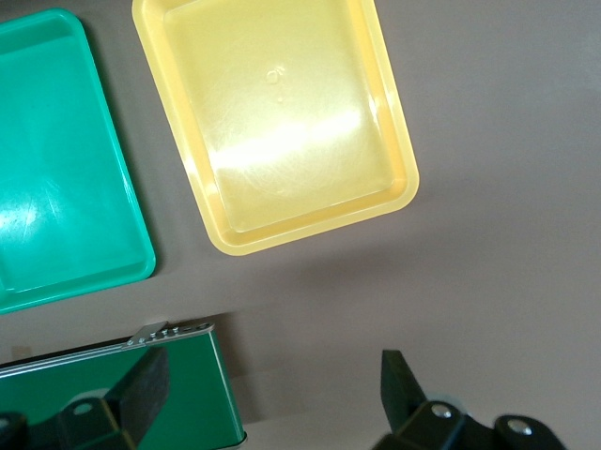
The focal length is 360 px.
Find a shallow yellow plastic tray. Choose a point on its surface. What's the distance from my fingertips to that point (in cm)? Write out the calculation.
Where the fingertips would meet: pixel (278, 358), depth: about 16.4 cm
Shallow yellow plastic tray: pixel (278, 89), depth: about 44.4 cm
Ahead = object depth - fingertip depth = 44.4 - 16.4 = 28.0 cm
Right of the fingertips: about -1.9 cm
Down from the fingertips: about -22.8 cm
Distance = sqrt(ahead^2 + right^2 + down^2) = sqrt(28.0^2 + (-1.9)^2 + (-22.8)^2) = 36.2 cm
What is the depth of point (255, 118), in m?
0.451
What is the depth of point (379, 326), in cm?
49.0
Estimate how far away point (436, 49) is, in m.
0.432
